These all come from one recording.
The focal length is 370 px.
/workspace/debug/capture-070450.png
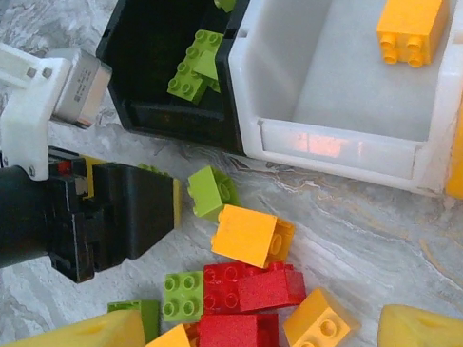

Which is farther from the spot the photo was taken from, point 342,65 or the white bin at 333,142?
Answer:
Point 342,65.
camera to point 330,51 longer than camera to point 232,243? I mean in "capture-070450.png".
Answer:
Yes.
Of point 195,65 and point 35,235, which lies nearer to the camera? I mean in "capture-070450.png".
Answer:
Point 35,235.
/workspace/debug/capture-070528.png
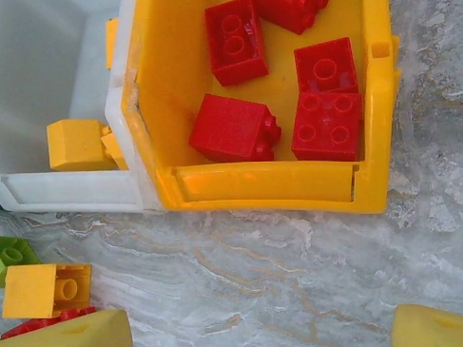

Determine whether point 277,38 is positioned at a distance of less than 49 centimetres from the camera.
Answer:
Yes.
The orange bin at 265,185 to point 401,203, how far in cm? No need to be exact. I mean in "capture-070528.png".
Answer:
8 centimetres.
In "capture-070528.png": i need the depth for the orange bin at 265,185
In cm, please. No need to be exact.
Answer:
19 centimetres.
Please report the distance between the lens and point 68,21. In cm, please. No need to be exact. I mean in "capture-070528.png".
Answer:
30 centimetres.
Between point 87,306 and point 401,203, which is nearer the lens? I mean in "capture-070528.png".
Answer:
Point 401,203.
